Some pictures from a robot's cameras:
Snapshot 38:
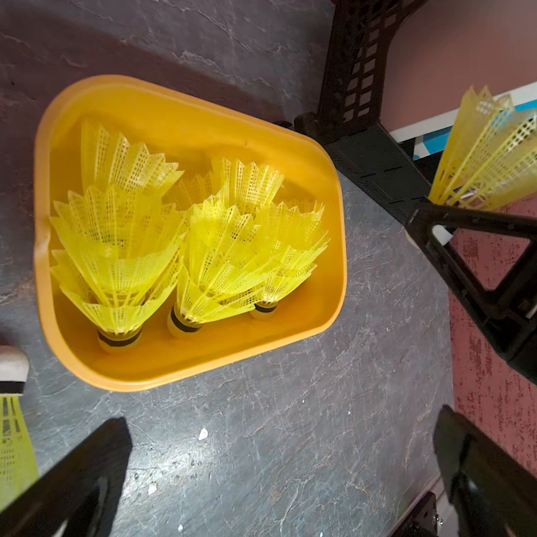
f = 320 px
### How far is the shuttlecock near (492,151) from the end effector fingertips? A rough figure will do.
155 millimetres

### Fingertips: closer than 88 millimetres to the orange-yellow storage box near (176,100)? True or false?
false

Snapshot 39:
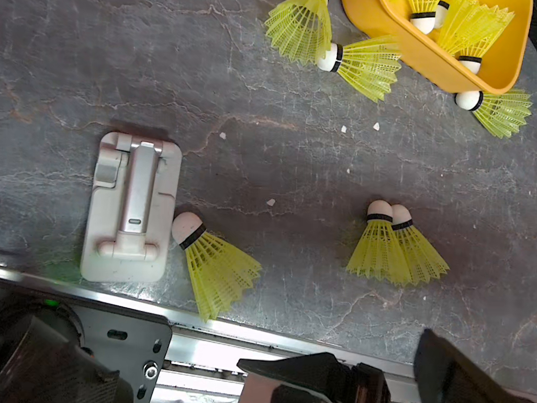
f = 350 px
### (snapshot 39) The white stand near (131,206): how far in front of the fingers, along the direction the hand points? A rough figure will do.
164 millimetres

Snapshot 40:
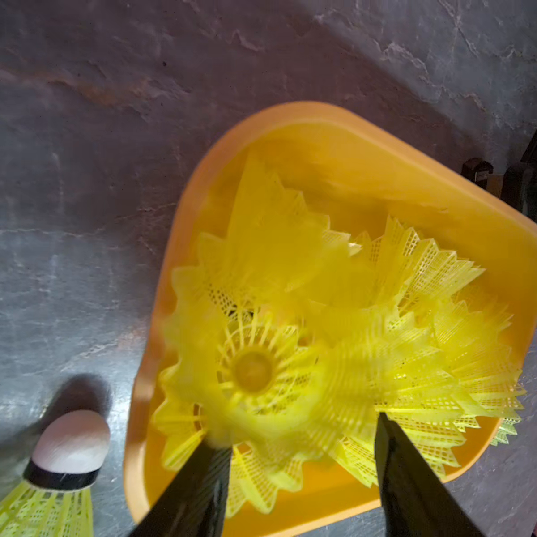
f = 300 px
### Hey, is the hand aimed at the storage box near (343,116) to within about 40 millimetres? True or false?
false

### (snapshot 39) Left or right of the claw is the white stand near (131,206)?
left

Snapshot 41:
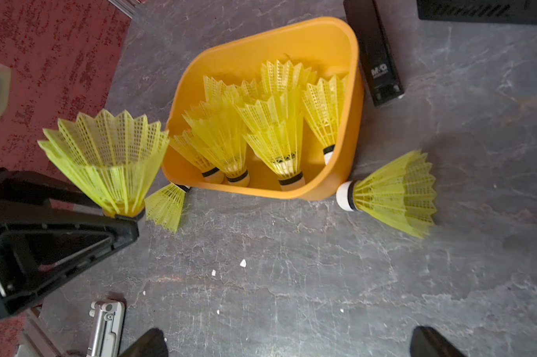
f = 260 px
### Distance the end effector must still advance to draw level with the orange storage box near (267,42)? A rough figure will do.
263 millimetres

